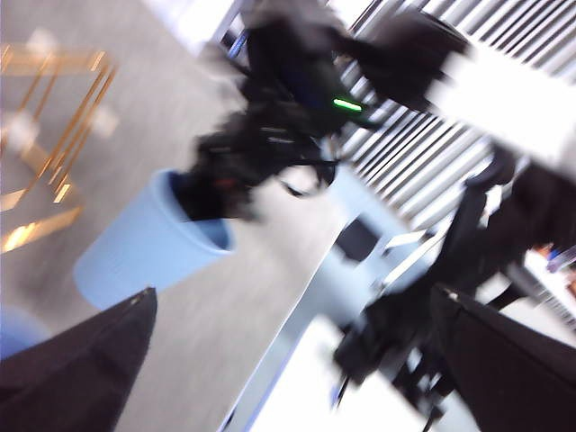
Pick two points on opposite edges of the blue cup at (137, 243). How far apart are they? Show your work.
Physical size ≈ 7.6 cm
Opposite edges: (114, 221), (178, 281)
Apparent size = √((178 - 114)² + (281 - 221)²) = 88 px
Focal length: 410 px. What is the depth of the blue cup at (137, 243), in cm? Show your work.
Depth = focal length × physical size / apparent size = 410 × 7.6 / 88 = 35.4 cm
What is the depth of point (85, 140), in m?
0.565
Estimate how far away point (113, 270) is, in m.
0.355
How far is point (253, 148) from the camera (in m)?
0.341
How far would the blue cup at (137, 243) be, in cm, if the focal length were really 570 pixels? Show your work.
Depth = focal length × physical size / apparent size = 570 × 7.6 / 88 = 49.2 cm
